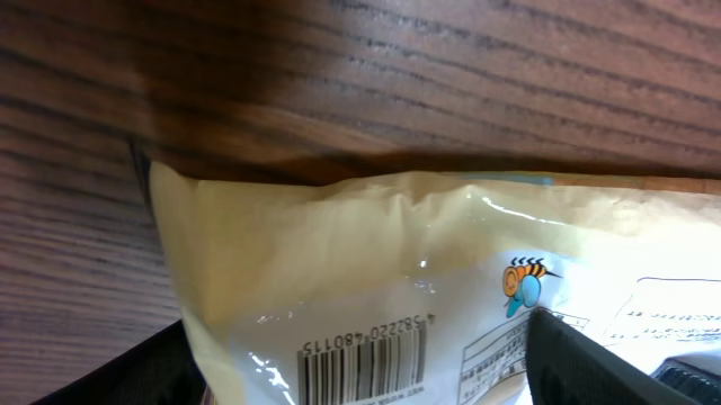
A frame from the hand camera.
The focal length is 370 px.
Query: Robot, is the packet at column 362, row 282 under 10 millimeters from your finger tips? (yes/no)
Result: No
